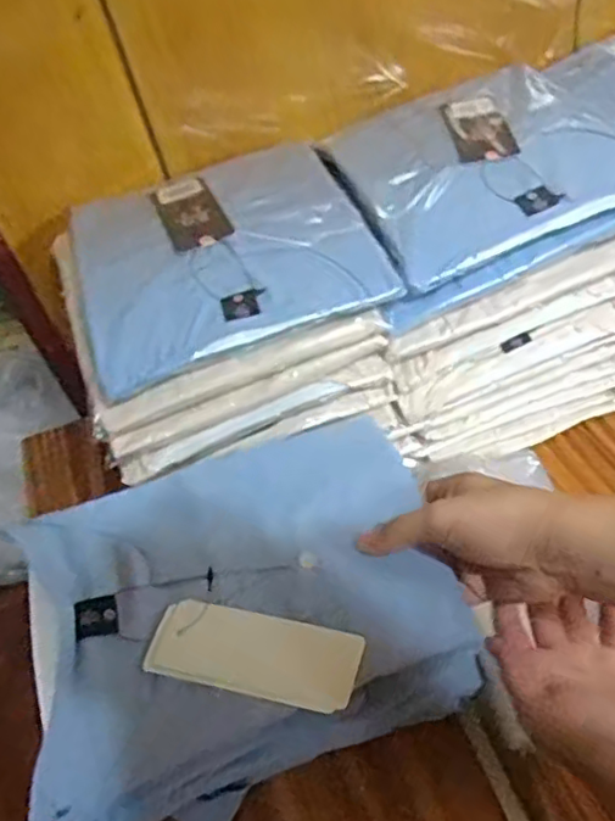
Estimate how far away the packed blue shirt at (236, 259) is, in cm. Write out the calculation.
Opposite edges: (80, 313), (359, 211)
Actual size ≈ 22.4 cm
Apparent size = √((359 − 80)² + (313 − 211)²) = 297 px
Focal length ≈ 750 px
Depth = focal length × actual size / apparent size = 750 × 22.4 / 297 = 56.6 cm
